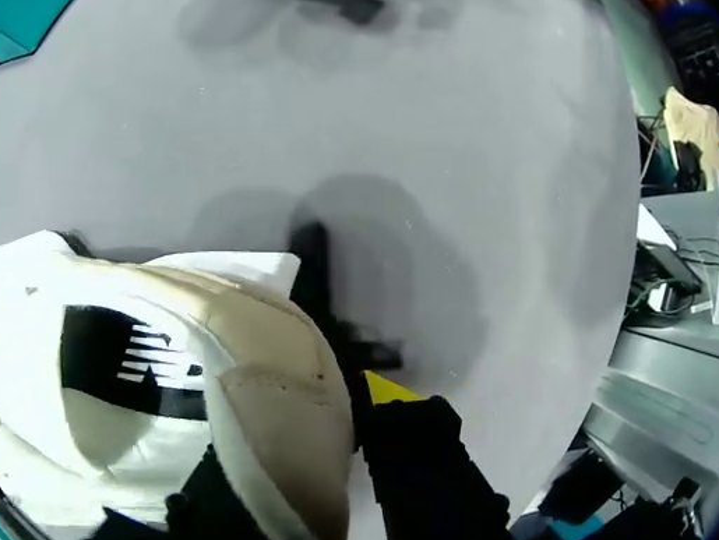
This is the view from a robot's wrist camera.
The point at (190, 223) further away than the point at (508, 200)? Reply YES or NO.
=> NO.
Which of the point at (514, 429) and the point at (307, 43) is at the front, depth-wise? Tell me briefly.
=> the point at (307, 43)
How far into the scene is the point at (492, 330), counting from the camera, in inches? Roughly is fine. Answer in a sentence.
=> That's 6 inches.
